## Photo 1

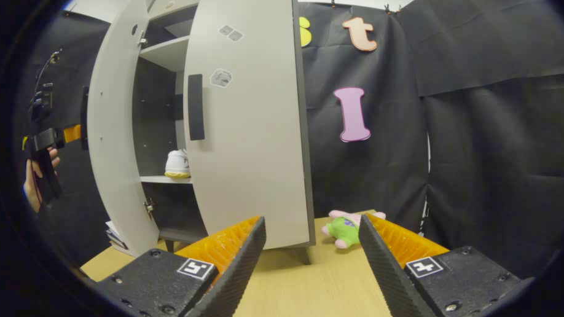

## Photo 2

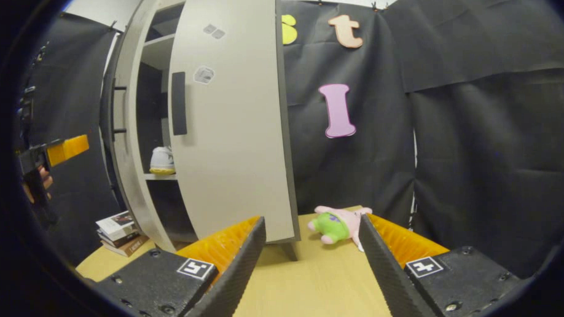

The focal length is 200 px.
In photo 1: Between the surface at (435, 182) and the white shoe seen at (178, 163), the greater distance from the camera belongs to the surface at (435, 182).
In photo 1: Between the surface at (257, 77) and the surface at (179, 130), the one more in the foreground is the surface at (257, 77).
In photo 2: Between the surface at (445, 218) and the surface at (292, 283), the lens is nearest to the surface at (292, 283).
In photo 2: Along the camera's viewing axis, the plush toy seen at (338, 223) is 68.5cm out.
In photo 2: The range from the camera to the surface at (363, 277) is 40.4cm.
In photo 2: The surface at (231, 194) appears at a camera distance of 43.5cm.
